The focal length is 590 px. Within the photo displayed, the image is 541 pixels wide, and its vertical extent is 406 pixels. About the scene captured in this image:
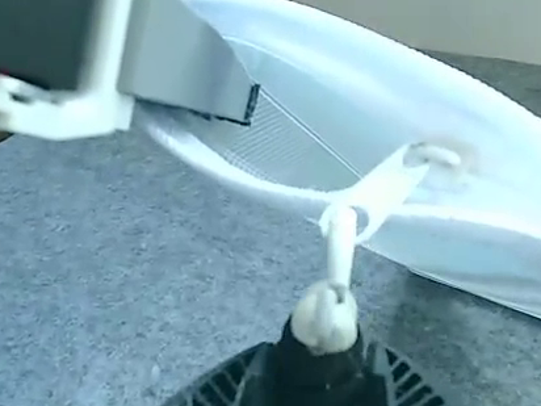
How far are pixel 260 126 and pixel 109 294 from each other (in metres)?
0.238

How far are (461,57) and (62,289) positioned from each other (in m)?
0.383

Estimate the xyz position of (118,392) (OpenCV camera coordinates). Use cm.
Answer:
(-7.7, 9.6, 30.3)

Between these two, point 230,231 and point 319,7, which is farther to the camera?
point 319,7

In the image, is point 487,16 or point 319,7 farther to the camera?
point 319,7

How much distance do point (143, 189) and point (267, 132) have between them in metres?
0.318

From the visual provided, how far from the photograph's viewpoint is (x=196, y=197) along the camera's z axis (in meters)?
0.444

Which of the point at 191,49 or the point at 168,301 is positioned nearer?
the point at 191,49

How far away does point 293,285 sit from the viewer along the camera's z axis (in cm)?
33.6

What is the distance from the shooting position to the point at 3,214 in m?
0.494

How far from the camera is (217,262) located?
0.373 meters

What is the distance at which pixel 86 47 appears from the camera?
0.116 m

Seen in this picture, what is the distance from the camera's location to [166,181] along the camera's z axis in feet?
1.557

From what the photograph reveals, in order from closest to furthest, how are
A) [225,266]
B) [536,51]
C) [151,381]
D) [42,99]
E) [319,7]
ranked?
1. [42,99]
2. [151,381]
3. [225,266]
4. [536,51]
5. [319,7]

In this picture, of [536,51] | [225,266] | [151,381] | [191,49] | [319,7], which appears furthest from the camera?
[319,7]

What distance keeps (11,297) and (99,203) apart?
104 mm

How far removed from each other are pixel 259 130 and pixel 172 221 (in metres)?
0.264

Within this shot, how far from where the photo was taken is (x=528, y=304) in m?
0.275

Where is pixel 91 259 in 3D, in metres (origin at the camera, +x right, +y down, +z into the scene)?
(-0.120, 0.039, 0.409)

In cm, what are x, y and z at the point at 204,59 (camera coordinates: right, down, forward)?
(-1.5, -3.3, 14.2)

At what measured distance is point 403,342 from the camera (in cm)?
28.1

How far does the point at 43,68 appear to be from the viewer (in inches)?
4.36

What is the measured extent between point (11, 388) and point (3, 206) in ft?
0.717
